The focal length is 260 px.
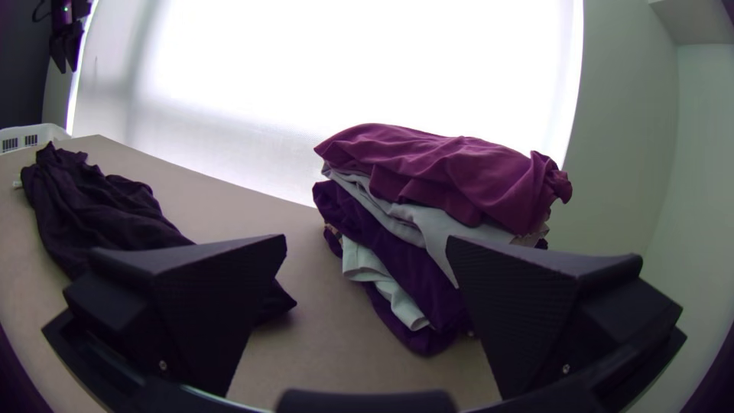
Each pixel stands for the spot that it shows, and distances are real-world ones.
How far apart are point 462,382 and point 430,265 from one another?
0.133m

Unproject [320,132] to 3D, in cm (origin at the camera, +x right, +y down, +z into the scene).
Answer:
(-11.5, -10.5, 63.3)

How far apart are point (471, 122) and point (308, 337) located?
598 millimetres

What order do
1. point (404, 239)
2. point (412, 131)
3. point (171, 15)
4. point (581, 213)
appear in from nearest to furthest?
point (404, 239), point (412, 131), point (171, 15), point (581, 213)

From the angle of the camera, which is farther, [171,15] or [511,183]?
[171,15]

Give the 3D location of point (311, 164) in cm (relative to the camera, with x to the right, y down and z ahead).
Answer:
(-14.1, -2.9, 64.9)

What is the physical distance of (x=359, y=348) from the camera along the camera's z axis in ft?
0.723

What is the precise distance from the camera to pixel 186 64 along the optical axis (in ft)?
1.917

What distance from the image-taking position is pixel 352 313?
27.2 cm

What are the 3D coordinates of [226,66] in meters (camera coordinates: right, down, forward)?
(-0.379, -0.292, 0.590)

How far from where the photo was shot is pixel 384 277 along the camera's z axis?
30.1 cm

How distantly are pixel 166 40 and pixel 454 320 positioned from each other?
38.45 inches

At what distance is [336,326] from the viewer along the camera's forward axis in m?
0.244

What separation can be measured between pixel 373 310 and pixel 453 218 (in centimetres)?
14.9

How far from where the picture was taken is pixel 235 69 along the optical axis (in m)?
0.593

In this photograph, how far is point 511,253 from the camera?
63 millimetres

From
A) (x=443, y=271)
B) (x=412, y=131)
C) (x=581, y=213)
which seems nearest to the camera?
(x=443, y=271)

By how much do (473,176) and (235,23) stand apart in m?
0.699

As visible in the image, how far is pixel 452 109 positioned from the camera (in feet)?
2.031

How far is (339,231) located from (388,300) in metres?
0.122

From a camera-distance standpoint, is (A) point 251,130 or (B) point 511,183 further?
(A) point 251,130

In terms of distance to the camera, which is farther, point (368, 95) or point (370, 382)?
point (368, 95)

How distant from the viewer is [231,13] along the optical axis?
55.2 cm
